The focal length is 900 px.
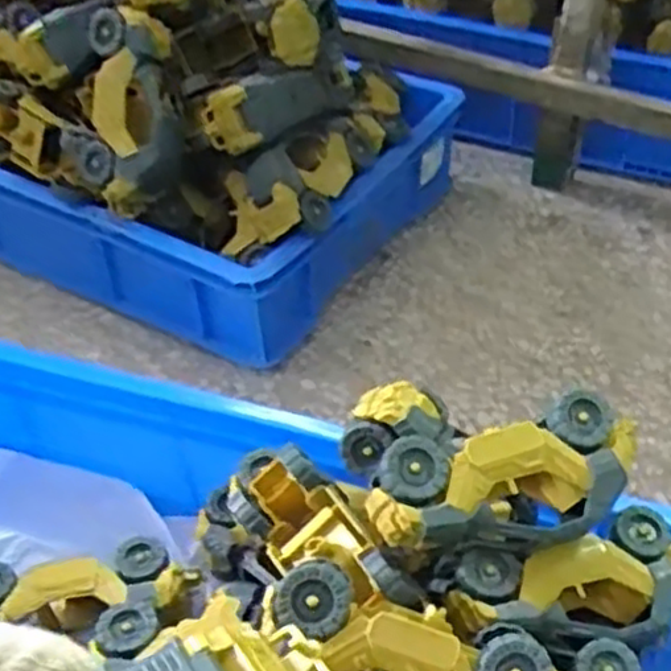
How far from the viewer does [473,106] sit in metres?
1.097

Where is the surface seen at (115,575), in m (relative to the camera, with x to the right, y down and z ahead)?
(-0.162, 0.179, 0.657)

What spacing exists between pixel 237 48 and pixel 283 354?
0.303 metres

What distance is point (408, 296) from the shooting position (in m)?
0.965

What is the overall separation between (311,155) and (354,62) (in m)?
0.190

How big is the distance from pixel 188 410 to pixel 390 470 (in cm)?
24.5

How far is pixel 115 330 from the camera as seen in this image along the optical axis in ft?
3.144

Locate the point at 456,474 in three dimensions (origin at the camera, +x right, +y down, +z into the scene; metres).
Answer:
(0.069, 0.080, 0.498)

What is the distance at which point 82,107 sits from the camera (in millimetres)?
968

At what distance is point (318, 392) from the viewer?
0.872m

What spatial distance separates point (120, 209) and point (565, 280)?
45.9 centimetres

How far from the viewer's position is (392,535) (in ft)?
1.668

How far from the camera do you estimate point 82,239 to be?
95.3 cm

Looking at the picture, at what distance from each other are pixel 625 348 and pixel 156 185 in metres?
0.481

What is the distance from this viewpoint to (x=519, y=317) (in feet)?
3.062

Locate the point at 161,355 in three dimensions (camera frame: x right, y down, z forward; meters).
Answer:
(-0.172, 0.026, 0.927)

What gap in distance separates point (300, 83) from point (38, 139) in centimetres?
27.3

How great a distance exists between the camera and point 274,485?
0.599 m
